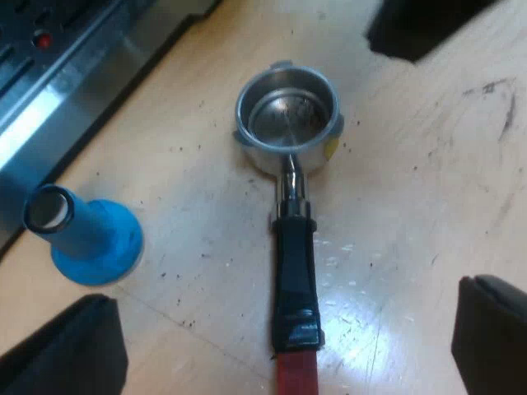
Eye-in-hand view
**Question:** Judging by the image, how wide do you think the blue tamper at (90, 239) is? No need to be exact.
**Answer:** Just about 5 cm.

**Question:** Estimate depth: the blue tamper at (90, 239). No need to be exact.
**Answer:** It's 25 cm away.

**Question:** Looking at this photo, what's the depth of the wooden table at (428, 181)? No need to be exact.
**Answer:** About 31 cm from the camera.

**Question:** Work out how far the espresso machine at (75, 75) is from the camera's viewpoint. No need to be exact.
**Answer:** Roughly 28 cm from the viewpoint.

